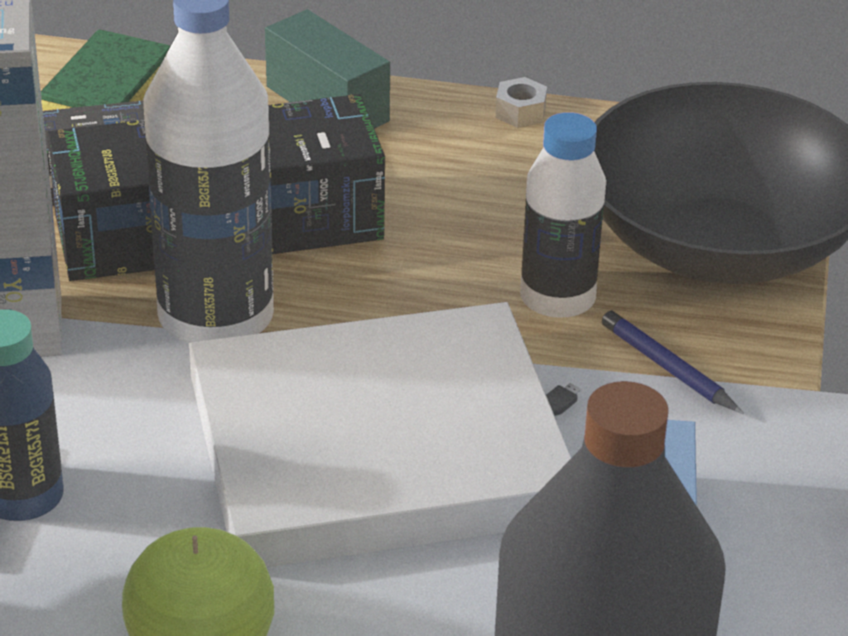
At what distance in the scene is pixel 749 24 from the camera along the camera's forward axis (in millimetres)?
3237

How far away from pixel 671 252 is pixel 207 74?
0.982 feet

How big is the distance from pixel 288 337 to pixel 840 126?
38.8 centimetres

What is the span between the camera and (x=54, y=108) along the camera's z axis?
1.498 metres

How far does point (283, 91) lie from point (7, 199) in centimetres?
32.9

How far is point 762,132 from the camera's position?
1472mm

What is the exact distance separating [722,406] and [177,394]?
0.313 meters

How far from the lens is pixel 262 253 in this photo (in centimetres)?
131.9

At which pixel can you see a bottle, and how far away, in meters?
(563, 219), 1.324 meters

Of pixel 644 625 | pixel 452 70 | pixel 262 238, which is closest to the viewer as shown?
pixel 644 625

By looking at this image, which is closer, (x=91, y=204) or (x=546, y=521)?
(x=546, y=521)

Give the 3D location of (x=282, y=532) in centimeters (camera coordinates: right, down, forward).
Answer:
(-7.4, 11.2, 118.7)

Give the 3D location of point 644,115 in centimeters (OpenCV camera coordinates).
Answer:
(14.2, -13.0, 146.3)

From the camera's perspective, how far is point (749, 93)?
4.817 feet

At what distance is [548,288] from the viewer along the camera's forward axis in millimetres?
1357

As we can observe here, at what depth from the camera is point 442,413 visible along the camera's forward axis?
4.129 feet

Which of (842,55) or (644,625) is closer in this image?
(644,625)

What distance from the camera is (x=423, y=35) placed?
3196 millimetres
